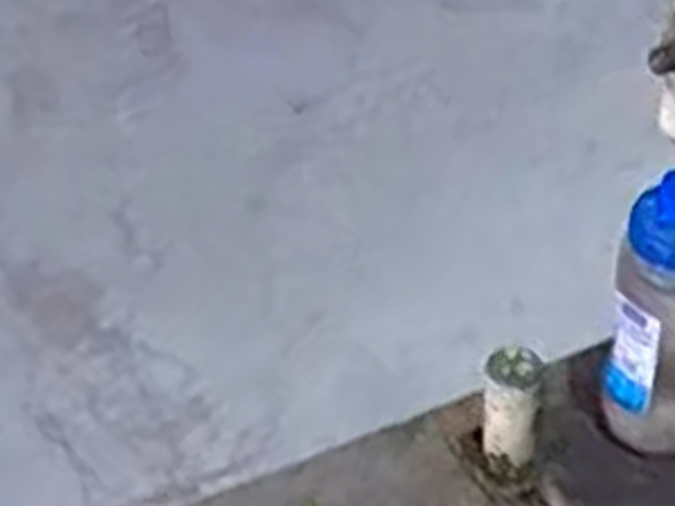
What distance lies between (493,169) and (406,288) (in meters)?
0.301

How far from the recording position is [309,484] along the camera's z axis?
938 mm

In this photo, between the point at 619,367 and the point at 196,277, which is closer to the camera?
the point at 619,367

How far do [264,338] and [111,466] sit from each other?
12.96 inches

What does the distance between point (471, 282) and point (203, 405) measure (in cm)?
53.2

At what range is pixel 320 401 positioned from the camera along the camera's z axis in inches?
87.56

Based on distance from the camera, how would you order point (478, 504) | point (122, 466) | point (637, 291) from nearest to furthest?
point (637, 291) < point (478, 504) < point (122, 466)

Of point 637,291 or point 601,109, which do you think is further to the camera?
point 601,109

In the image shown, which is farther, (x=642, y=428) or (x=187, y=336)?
(x=187, y=336)

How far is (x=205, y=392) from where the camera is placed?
226.1cm

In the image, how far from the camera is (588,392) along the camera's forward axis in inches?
38.05

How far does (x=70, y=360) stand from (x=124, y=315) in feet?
0.498

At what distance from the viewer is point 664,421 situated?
2.998 ft

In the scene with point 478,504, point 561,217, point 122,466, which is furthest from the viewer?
point 561,217

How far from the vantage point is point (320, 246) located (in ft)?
8.346

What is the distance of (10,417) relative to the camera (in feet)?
7.843

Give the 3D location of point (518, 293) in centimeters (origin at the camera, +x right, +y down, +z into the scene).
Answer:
(32.1, 7.2, 245.0)

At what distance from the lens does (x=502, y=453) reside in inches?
35.31

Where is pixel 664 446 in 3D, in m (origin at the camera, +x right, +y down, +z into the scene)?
(0.219, 0.130, 0.916)

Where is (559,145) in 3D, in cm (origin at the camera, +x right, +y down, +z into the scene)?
(41.0, -20.0, 254.2)

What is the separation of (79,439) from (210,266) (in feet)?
1.484

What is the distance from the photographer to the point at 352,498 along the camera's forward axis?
93.0 cm

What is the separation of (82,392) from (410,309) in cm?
56.4
